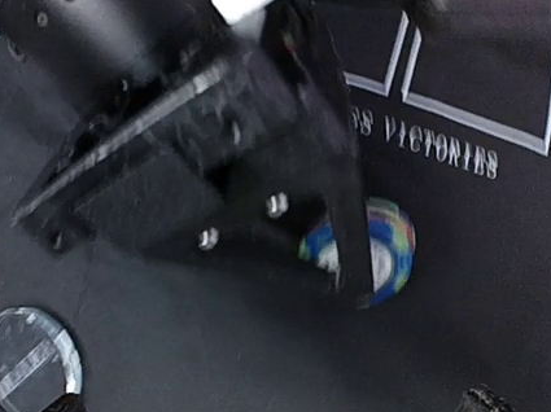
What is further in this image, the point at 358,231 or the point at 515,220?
the point at 515,220

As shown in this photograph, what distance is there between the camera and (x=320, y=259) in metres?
0.143

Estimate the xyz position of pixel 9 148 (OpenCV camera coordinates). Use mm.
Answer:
(-137, -29, 199)

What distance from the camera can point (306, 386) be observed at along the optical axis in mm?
167

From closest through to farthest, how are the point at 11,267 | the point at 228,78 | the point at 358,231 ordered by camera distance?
the point at 228,78 → the point at 358,231 → the point at 11,267

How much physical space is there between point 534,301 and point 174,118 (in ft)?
0.542

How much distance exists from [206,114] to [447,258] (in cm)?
13.5

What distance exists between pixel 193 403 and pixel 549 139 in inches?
7.53

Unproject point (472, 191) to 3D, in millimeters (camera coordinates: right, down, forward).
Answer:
(81, -6, 170)

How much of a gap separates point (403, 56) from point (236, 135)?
0.141 meters

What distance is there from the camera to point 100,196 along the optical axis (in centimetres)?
7.5

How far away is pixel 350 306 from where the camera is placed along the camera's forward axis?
0.556ft

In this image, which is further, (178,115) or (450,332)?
(450,332)

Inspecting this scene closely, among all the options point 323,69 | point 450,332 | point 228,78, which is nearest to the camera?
point 228,78

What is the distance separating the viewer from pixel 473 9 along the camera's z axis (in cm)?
7.8

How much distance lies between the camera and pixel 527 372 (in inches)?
6.17

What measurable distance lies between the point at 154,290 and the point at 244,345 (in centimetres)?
4.4

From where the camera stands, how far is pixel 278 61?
6.9 centimetres

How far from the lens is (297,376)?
168 mm

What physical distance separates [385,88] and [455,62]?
0.117 feet

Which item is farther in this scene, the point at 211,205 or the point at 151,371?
the point at 151,371

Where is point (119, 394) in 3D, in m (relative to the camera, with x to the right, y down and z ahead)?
(-0.068, 0.084, 0.175)

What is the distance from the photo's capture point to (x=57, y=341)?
180 millimetres
